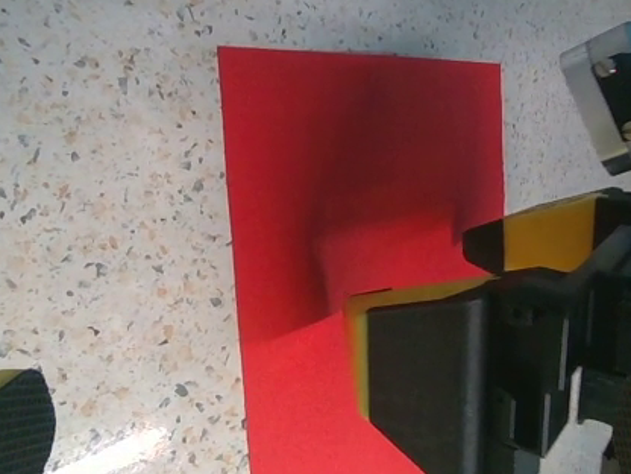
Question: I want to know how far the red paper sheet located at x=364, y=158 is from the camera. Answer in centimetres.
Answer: 23.0

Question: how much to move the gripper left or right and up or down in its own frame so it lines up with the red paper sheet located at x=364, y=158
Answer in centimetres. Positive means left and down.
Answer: [-1.2, 2.3]

